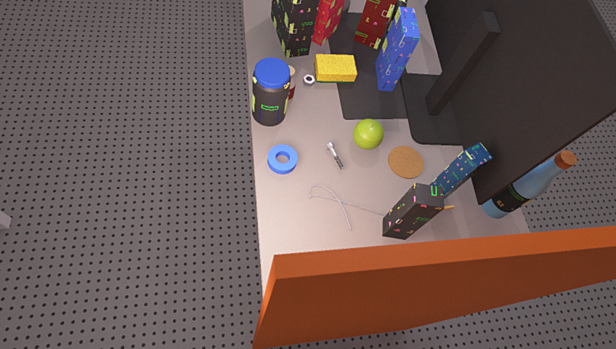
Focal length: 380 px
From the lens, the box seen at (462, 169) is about 0.725 m away.
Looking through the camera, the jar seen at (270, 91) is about 0.769 m away.
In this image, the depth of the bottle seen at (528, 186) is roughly 0.738 m.
